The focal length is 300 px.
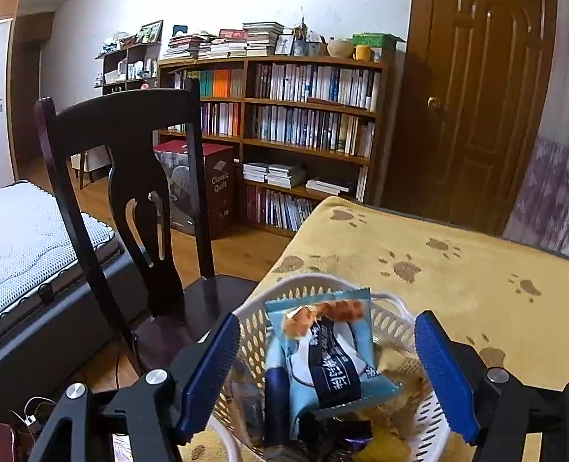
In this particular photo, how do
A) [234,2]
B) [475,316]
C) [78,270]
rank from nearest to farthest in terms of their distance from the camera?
[475,316], [78,270], [234,2]

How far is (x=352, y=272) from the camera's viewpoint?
0.381 meters

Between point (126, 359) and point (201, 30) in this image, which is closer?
point (126, 359)

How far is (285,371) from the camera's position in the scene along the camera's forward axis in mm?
189

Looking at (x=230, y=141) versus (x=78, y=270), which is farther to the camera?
(x=230, y=141)

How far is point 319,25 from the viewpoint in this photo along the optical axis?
5.022ft

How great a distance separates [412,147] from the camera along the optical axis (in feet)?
5.219

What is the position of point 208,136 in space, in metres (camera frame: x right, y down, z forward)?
(-0.529, -0.643, 1.970)

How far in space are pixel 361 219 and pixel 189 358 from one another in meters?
0.445

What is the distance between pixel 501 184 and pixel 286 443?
1809mm

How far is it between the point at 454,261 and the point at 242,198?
1.702 meters

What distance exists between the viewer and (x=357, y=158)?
156.2 centimetres

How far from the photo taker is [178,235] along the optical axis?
1.934 meters

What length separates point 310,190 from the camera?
1.786 metres

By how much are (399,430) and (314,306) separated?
0.124 meters

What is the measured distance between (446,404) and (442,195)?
5.892 ft

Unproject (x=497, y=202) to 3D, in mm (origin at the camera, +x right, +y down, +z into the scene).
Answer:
(1231, -176, 1451)

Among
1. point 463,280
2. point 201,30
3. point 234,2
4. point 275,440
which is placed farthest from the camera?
point 201,30

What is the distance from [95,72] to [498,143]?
12.701 feet

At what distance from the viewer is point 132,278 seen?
1171 mm

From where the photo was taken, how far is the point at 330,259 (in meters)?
0.391

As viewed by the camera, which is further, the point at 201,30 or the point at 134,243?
the point at 201,30

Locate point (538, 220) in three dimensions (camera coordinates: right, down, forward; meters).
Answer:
(1.199, -0.058, 1.074)
